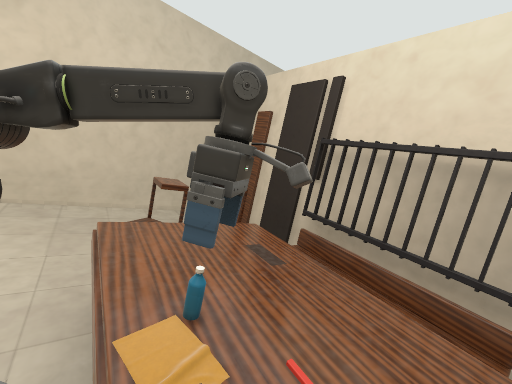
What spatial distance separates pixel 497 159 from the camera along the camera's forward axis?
67.77 inches

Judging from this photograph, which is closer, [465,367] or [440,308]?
[465,367]

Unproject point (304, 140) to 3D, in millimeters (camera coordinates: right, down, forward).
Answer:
(722, -767, 3425)

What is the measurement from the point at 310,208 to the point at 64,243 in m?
3.057

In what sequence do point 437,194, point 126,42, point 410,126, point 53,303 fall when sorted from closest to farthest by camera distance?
point 53,303
point 437,194
point 410,126
point 126,42

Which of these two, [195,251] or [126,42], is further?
[126,42]

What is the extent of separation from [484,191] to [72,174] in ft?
16.939

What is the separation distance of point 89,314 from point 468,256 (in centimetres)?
306.3

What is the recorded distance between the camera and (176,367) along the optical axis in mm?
668

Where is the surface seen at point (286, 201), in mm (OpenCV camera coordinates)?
(478, 149, 3607)

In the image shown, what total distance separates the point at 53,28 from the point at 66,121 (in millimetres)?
4451

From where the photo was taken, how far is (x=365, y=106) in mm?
2786

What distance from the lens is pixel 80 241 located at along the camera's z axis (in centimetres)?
273.0

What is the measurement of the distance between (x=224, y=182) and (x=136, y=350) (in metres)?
0.732

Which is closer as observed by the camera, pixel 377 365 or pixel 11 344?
pixel 377 365

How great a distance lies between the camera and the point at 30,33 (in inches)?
121.44

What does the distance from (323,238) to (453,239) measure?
124.1 cm

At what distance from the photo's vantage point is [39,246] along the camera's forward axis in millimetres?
2444

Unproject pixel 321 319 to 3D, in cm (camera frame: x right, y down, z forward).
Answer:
(29.8, 58.0, 104.7)

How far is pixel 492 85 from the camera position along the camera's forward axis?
1915 millimetres

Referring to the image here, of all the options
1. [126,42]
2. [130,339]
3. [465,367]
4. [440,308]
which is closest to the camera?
[130,339]

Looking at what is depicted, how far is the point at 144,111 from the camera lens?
306 mm

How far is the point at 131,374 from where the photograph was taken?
0.626 m
